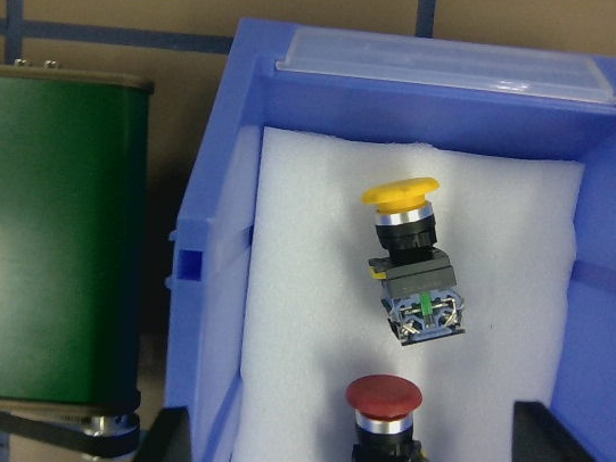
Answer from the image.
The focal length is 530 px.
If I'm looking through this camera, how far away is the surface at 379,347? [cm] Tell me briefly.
29.0 cm or so.
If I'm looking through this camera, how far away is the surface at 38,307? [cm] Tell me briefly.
24.9 cm or so.
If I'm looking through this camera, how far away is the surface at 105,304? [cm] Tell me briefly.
24.9 cm or so.
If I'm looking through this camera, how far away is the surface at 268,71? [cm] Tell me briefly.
24.0 cm or so.
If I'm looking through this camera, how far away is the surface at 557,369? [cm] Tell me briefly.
29.0 cm or so.
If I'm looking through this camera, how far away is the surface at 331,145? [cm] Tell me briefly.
28.0 cm or so.
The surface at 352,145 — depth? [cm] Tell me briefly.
28.0 cm.
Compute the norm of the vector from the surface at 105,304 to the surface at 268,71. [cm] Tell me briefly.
Straight line: 13.2 cm.
